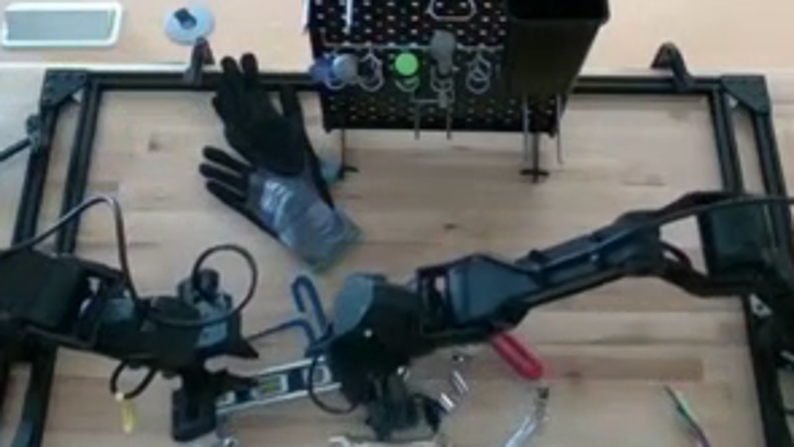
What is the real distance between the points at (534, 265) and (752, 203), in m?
0.195
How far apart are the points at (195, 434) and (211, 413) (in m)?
0.026
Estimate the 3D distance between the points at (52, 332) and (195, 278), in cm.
18.2
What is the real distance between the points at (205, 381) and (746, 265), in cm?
52.5
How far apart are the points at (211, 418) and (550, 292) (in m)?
0.356
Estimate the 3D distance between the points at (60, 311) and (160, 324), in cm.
9.3
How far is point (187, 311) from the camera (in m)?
0.788
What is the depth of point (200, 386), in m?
0.876
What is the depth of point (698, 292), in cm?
73.0
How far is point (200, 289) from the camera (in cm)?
86.4
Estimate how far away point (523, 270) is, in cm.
80.3
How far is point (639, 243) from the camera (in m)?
0.725
